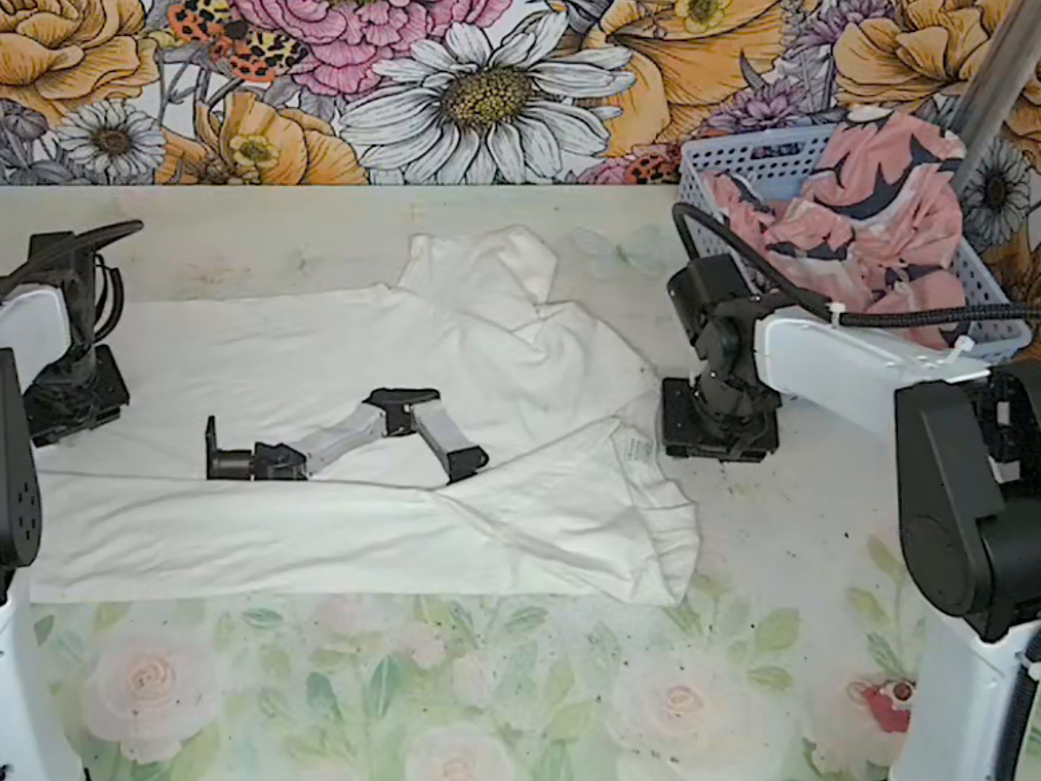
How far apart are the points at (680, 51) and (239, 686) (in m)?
0.789
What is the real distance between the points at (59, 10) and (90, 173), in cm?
24.3
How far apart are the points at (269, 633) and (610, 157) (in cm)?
68.6
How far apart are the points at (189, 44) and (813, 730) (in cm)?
89.9
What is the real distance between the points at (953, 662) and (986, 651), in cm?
2.0
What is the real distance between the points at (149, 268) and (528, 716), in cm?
64.0
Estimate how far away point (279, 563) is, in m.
0.934
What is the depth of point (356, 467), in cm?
99.8
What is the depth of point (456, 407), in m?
1.039
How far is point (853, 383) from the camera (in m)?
0.646
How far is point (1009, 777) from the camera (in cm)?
60.5
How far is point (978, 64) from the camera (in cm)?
114.0
